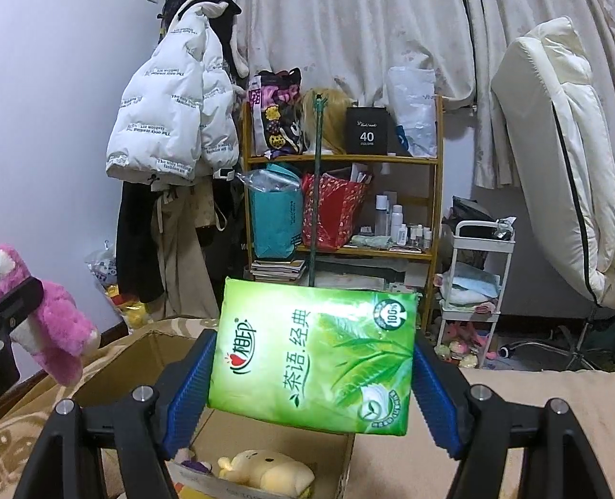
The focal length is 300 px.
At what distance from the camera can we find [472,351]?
0.91m

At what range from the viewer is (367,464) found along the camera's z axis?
0.826 ft

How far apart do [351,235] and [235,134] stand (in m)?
0.55

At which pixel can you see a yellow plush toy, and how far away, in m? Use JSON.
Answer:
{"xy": [266, 469], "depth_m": 0.172}

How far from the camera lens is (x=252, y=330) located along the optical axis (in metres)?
0.10

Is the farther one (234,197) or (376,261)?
(234,197)

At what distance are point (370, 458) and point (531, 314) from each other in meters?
1.32

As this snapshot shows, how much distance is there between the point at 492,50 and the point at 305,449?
133.7cm

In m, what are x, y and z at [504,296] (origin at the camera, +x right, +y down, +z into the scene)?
(0.907, 0.212, 1.133)

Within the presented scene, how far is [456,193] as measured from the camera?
110.6 centimetres

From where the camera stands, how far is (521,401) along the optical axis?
0.30 m

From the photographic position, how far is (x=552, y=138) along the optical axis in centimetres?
48.9

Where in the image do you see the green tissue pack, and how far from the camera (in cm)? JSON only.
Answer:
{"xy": [316, 359], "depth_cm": 9.4}

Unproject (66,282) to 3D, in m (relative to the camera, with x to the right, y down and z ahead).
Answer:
(-0.953, 0.124, 0.875)

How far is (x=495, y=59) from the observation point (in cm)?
79.9

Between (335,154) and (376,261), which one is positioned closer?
(335,154)

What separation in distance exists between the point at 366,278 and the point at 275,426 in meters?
0.82

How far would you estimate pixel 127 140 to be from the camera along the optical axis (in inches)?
26.36

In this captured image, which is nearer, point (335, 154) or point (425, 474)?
point (425, 474)
